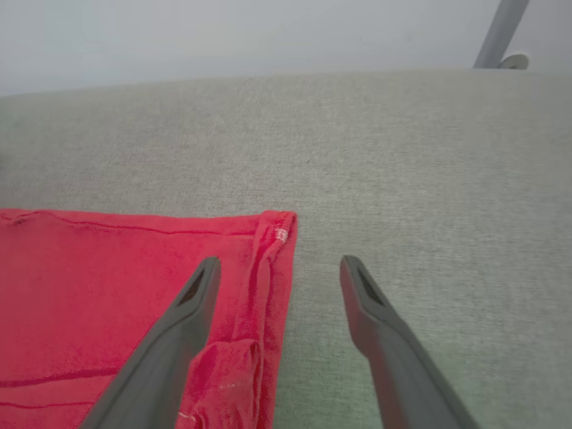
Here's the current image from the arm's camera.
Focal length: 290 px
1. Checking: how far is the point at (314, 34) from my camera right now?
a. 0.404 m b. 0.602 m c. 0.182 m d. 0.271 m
a.
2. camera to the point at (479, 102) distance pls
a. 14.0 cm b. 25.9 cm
b.
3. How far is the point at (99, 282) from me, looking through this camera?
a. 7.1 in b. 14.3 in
a.
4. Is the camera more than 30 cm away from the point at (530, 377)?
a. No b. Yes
a.
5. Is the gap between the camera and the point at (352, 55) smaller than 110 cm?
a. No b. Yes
b.
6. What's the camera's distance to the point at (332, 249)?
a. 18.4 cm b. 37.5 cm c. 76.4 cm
a.
